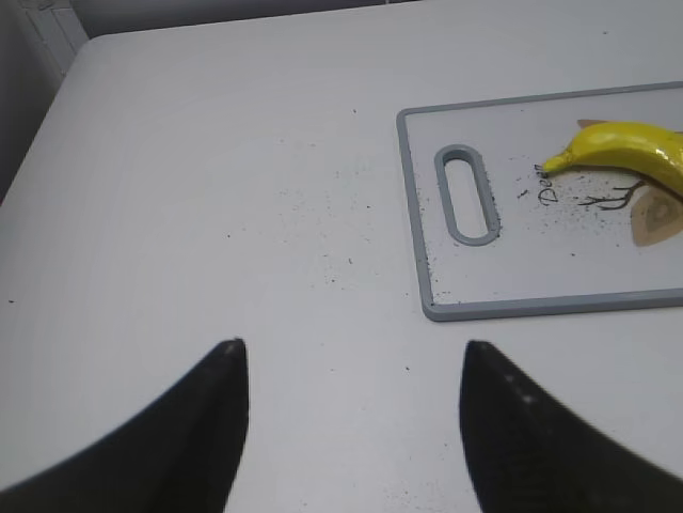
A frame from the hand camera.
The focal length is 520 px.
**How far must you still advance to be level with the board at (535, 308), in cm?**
roughly 22.1 centimetres

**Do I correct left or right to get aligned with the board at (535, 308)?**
right

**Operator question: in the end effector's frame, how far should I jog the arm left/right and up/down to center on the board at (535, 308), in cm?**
12.7 centimetres to the right, 9.7 centimetres down

